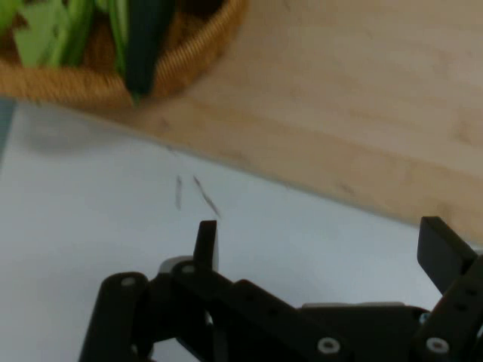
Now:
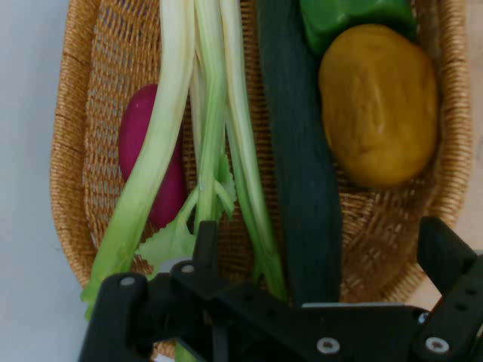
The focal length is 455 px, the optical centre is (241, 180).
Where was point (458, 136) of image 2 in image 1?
out of view
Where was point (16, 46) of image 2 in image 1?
out of view
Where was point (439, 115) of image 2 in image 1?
out of view
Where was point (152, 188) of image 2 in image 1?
out of view
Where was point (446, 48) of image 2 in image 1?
out of view
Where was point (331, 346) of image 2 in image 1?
on the gripper
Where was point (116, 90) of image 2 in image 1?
out of view
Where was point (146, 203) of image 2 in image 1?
out of view
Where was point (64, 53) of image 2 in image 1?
out of view
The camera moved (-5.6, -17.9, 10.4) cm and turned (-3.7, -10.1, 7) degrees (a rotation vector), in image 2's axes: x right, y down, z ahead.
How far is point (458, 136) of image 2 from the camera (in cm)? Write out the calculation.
Same point in image 1: out of view, so can't triangulate
Estimated depth ≈ 23.2 cm
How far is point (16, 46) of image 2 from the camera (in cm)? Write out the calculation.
Same point in image 1: out of view, so can't triangulate
Estimated depth ≈ 48.2 cm
